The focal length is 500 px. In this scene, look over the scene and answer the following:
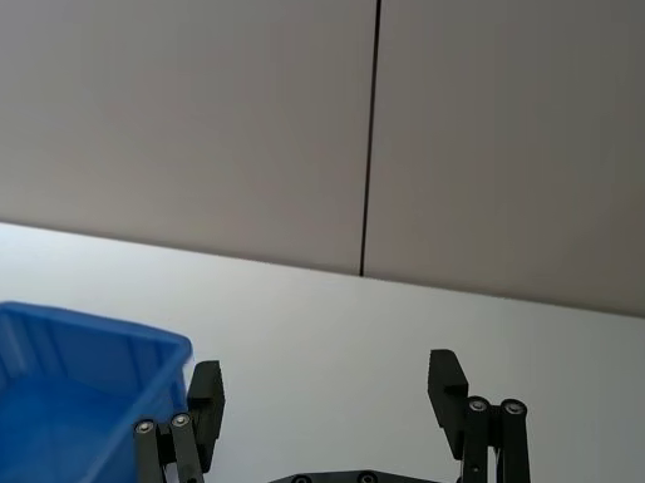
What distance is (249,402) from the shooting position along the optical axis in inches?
15.90

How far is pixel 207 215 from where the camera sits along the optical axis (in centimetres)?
58.1

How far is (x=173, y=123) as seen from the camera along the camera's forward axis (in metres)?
0.538

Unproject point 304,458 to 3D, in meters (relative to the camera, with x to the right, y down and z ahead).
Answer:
(-0.013, 0.158, 0.358)

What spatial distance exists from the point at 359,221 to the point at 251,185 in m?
0.126

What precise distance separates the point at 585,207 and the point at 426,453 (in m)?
0.271

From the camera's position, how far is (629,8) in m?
0.384

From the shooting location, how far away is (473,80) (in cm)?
43.9

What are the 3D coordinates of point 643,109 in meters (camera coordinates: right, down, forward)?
(0.266, -0.109, 0.413)

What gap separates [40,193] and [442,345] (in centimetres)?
52.3

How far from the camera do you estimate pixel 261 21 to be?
18.27 inches

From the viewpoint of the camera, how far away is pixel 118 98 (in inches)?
21.32

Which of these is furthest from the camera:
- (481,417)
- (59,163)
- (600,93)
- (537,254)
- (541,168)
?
(59,163)

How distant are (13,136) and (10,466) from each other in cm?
41.4

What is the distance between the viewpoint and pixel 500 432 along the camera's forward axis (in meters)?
0.146

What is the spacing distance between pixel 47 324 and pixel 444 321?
1.167ft

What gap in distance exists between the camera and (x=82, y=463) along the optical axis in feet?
1.132

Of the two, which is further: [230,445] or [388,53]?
[388,53]

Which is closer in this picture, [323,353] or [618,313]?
[323,353]

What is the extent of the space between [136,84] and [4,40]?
0.163m

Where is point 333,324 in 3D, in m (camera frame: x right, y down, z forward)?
(0.010, 0.082, 0.487)

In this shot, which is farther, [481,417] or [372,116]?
[372,116]

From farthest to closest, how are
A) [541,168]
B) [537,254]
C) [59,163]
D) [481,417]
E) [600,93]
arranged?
[59,163]
[537,254]
[541,168]
[600,93]
[481,417]
